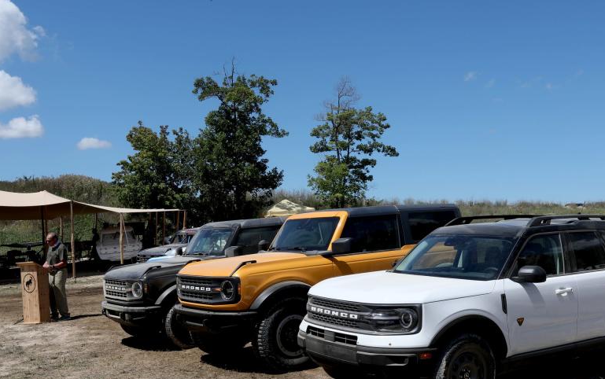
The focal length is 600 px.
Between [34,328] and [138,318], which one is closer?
[138,318]

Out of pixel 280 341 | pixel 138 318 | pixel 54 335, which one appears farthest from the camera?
pixel 54 335

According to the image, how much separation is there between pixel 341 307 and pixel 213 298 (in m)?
2.27

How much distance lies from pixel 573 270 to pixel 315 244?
11.0 feet

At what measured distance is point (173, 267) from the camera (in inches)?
367

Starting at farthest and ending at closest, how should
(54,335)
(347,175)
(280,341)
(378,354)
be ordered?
(347,175)
(54,335)
(280,341)
(378,354)

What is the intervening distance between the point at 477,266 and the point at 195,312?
11.6 feet

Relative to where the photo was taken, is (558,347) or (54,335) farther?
(54,335)

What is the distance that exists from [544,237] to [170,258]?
6707 mm

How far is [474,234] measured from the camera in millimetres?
6271

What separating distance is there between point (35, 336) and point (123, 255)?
16.7 metres

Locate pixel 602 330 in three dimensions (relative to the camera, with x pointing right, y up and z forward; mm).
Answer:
(3223, -1519, 6356)

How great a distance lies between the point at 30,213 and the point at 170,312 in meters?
19.5

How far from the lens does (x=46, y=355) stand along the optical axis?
9.01m

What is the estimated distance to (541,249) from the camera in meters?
6.13

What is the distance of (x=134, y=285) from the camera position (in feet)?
29.4

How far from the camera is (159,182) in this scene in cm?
3633

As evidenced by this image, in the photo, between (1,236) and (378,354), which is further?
(1,236)

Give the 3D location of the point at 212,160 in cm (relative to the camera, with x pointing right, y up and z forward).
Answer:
(-533, 174, 3544)

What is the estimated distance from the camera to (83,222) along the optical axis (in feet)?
142

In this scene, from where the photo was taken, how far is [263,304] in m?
7.16

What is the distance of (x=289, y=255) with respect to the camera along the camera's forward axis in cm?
789

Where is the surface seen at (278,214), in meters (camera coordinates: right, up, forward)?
(-1.03, -1.09, 26.17)
